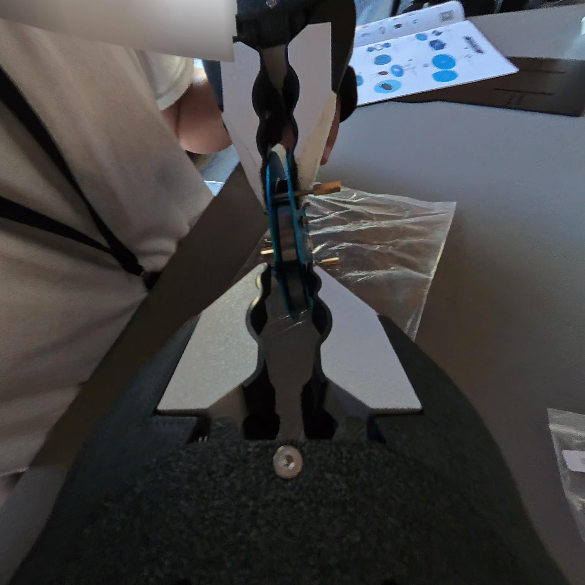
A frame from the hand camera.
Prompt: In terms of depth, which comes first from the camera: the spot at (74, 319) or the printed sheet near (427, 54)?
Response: spot at (74, 319)

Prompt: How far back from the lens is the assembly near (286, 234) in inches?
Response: 5.4

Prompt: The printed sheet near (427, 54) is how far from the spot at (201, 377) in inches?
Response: 23.1

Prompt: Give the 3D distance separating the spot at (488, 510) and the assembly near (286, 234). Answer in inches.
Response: 4.9

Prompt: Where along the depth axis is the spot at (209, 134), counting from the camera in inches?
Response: 13.5

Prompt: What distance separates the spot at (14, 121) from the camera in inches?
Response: 6.2

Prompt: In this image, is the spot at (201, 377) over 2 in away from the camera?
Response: yes

